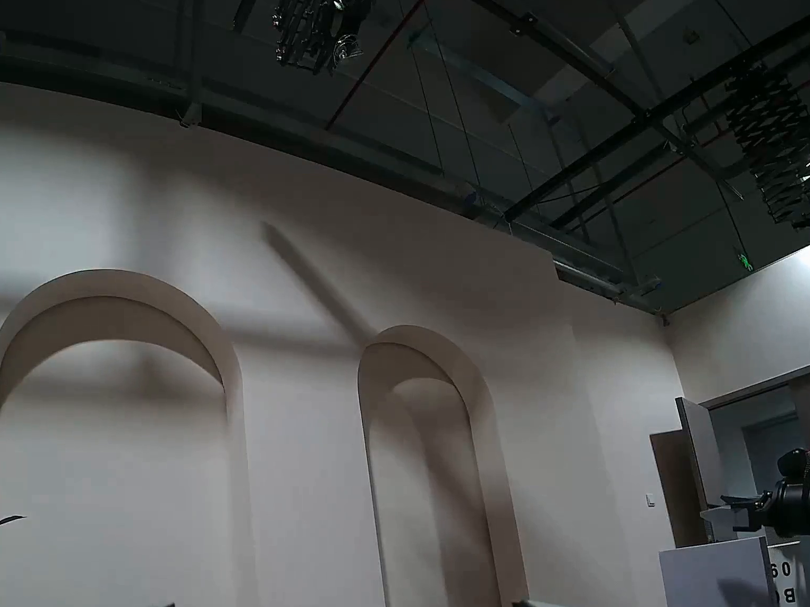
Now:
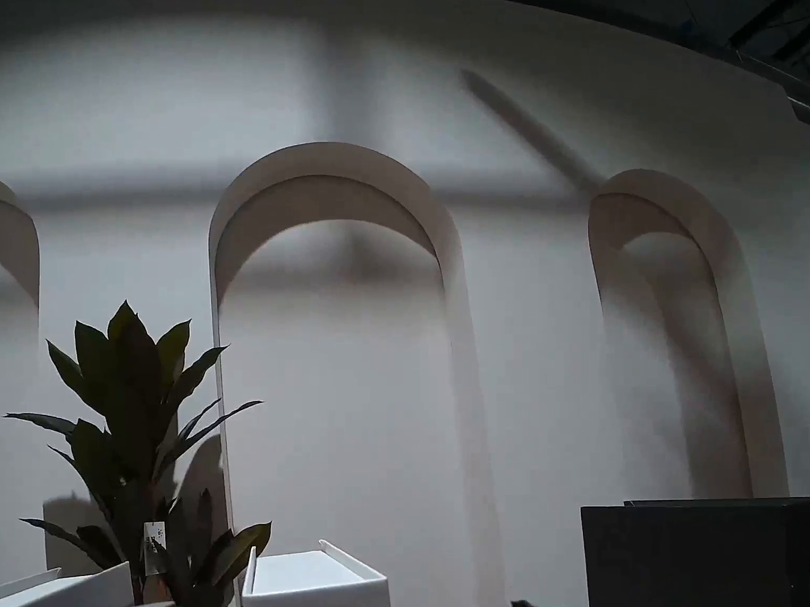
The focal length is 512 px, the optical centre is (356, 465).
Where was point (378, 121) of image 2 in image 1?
[178, 256]
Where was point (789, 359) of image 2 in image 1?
[530, 489]
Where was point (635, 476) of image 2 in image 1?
[398, 596]
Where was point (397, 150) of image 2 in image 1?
[193, 286]
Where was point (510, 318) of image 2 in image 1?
[283, 448]
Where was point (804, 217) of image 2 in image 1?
[552, 369]
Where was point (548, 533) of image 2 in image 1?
out of view
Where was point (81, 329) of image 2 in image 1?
out of view
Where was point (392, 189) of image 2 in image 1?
[186, 320]
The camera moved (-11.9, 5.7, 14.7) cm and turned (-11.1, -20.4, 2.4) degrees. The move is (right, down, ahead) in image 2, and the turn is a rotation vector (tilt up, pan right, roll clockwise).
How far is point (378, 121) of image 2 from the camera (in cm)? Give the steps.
Match in image 1: (178, 256)
Lens distortion: too large to triangulate
Depth ≈ 161.8 cm
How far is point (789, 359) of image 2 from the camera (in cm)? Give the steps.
Match in image 1: (530, 489)
Lens distortion: too large to triangulate
Depth ≈ 185.4 cm
